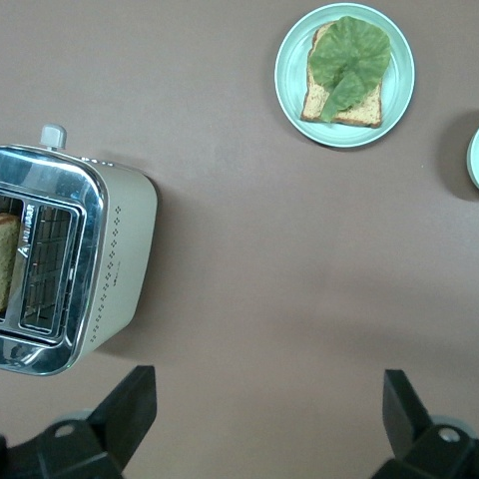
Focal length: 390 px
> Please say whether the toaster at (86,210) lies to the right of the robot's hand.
No
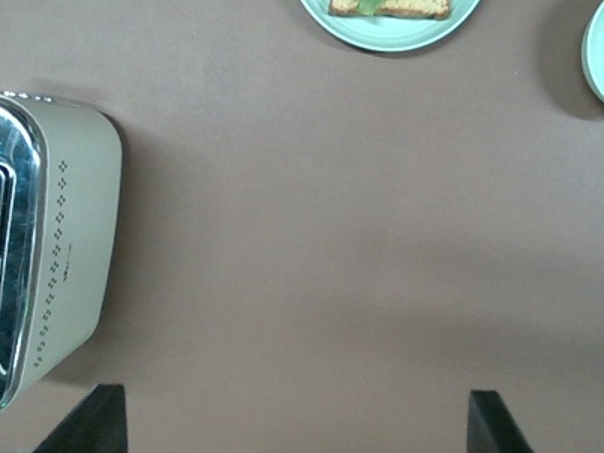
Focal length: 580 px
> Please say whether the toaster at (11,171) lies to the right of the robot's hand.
No
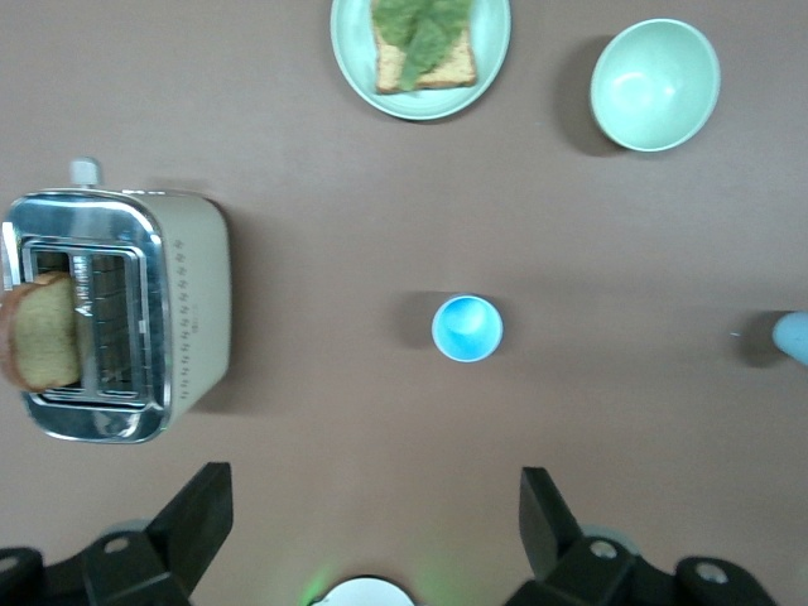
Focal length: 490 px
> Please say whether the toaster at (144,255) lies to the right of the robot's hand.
No
